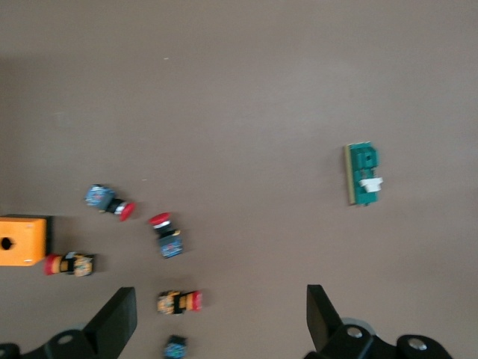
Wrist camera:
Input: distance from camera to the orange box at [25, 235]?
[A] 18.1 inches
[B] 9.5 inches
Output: [A] 18.1 inches
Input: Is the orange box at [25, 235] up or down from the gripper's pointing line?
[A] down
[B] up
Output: [A] down
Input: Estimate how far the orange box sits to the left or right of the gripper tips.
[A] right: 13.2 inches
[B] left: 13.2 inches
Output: [B] left: 13.2 inches
